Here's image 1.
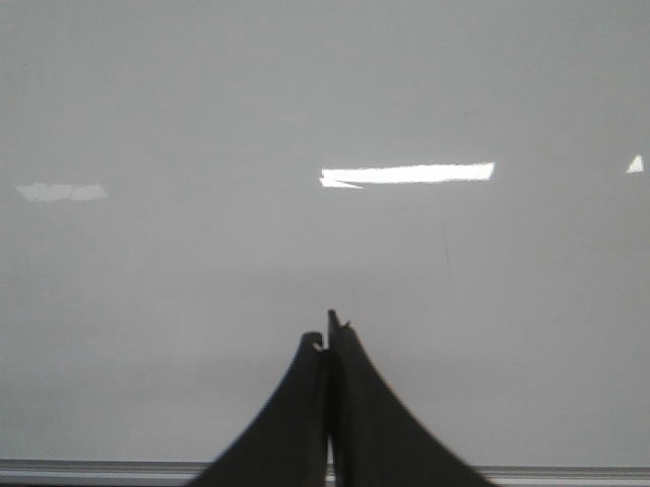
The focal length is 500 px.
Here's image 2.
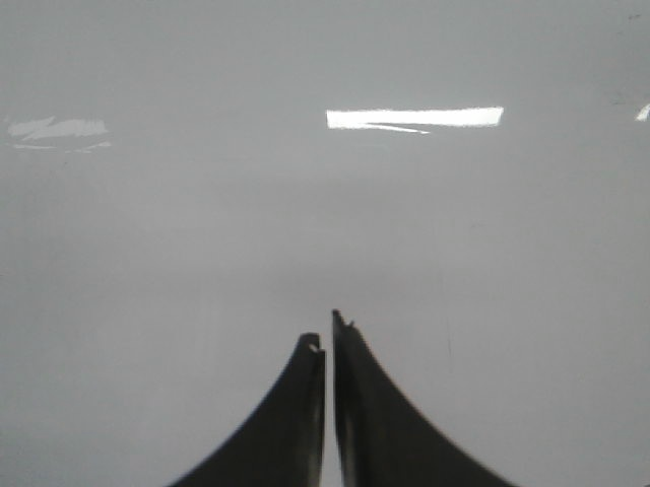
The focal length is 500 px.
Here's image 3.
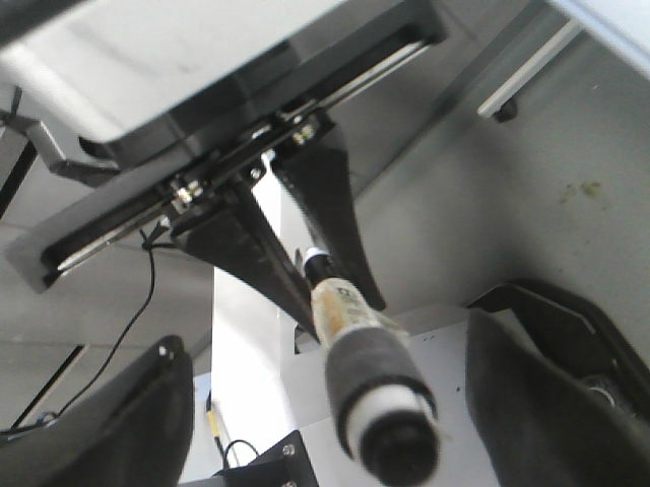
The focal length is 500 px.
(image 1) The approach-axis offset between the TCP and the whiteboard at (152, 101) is 27 centimeters.
